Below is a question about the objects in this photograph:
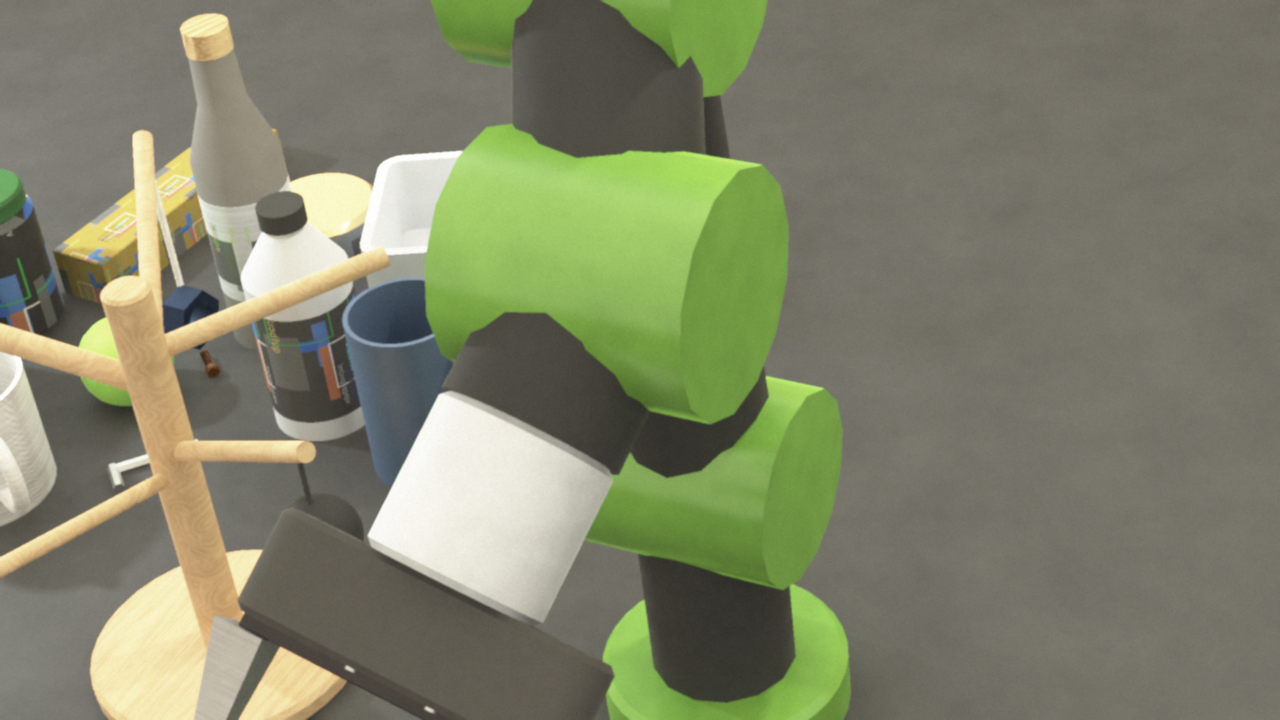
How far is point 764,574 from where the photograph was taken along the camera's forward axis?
3.544ft

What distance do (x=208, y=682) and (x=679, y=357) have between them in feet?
0.72

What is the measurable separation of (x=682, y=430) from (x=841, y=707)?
0.707 feet

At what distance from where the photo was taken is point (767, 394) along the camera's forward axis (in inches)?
42.56

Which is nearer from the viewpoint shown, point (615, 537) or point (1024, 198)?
point (615, 537)

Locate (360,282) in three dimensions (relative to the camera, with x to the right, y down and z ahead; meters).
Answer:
(-0.195, -0.054, 1.582)

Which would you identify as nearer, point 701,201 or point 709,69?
point 701,201

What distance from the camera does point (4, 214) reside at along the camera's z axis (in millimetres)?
1509

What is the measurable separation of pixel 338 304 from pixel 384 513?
21.93 inches

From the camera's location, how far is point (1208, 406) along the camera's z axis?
137.6cm

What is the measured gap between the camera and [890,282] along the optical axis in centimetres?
151.6

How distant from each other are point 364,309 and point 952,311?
0.39 metres

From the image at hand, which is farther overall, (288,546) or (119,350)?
(119,350)

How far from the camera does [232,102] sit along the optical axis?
143.3 centimetres

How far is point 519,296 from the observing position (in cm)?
84.3

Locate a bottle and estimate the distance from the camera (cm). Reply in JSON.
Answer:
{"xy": [304, 329], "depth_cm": 138.9}

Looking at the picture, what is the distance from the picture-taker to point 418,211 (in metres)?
1.62

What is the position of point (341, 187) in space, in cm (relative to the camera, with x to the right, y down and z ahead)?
(-21.4, -12.3, 162.0)
